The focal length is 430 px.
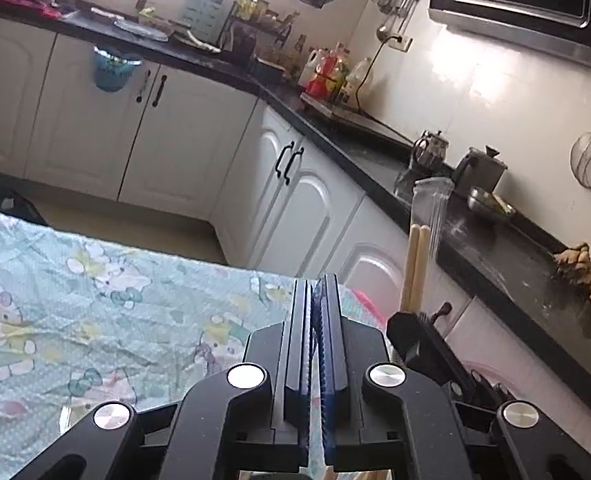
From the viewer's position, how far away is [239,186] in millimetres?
1630

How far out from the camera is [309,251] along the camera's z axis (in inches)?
44.97

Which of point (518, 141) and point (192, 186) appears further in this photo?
point (192, 186)

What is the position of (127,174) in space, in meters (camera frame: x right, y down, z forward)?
(-0.669, -0.249, 1.586)

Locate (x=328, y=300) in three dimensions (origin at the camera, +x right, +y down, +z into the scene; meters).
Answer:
(0.009, 0.016, 0.112)

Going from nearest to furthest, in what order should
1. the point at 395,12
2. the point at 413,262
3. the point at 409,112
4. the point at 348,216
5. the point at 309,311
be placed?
the point at 309,311 < the point at 413,262 < the point at 348,216 < the point at 409,112 < the point at 395,12

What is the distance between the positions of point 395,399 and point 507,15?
59.39 inches

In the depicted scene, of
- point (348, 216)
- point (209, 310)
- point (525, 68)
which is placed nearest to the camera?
point (209, 310)

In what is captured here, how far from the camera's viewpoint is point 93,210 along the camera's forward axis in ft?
5.117

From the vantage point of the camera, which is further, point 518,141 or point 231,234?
point 231,234

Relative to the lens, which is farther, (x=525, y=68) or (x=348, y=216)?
(x=525, y=68)

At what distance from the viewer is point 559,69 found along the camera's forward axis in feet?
3.528

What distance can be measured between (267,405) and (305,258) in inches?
42.54

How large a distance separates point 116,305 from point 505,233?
0.940 meters

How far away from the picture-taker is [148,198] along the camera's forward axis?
1.680m

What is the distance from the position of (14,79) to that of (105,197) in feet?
1.996

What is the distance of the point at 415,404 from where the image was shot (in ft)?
0.241

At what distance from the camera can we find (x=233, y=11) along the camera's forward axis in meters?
1.842

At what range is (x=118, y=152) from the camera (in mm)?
1521

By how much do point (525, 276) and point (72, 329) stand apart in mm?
758

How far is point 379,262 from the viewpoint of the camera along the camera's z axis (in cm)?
90.1

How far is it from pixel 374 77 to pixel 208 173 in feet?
2.975

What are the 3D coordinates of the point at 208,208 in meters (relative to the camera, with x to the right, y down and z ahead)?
(-0.373, -0.133, 1.804)
